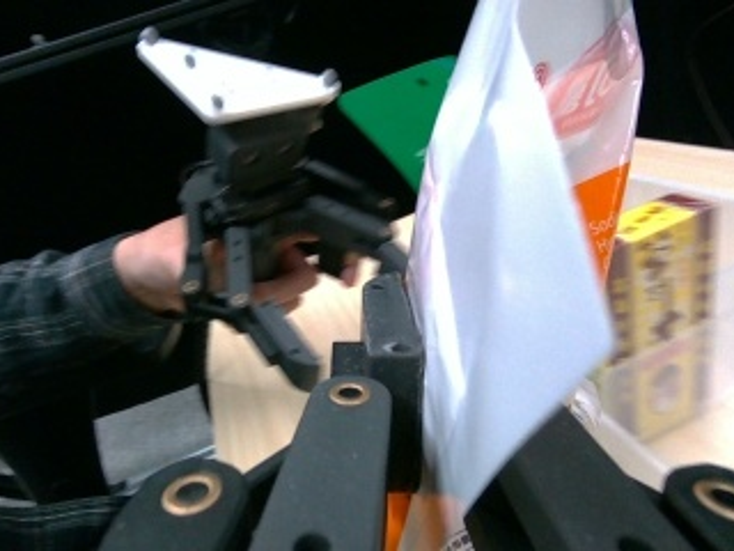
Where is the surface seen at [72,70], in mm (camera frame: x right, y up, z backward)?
(-572, 399, -948)

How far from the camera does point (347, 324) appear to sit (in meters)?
0.467

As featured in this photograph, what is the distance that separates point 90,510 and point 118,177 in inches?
31.42

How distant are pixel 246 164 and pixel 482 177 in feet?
0.649

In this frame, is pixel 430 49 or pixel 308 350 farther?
pixel 430 49

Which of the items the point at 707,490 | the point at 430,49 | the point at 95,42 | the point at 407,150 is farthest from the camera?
the point at 430,49

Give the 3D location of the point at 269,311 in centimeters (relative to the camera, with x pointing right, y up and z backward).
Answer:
(-4.2, -1.5, -21.6)

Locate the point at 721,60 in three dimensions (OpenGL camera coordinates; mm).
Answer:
(893, 542, -1270)

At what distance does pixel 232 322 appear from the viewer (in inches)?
8.81

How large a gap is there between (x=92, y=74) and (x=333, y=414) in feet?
3.681

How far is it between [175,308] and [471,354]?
0.352 metres

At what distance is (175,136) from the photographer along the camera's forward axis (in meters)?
1.049

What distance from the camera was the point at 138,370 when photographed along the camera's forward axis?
0.446 meters

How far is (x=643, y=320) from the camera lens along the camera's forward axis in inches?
9.31

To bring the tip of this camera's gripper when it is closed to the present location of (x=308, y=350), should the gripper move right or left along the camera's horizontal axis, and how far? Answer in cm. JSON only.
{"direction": "left", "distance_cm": 3.0}

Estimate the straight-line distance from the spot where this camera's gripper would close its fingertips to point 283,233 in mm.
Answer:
164

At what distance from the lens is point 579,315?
0.049m

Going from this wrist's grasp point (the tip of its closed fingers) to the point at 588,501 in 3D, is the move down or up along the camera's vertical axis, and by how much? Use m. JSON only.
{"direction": "down", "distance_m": 0.017}

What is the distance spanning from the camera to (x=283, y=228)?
0.265 metres

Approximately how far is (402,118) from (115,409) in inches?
53.35

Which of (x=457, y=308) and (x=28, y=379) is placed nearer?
(x=457, y=308)

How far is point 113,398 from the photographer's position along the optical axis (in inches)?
52.11

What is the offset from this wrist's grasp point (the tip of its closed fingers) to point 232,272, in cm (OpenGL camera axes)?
(-6.8, 0.8, -11.7)

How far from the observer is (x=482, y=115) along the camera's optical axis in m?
0.067

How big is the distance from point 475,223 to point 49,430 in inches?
20.80

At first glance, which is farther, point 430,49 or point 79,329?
point 430,49

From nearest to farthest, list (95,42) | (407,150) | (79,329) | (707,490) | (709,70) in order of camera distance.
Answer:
(707,490)
(407,150)
(79,329)
(95,42)
(709,70)
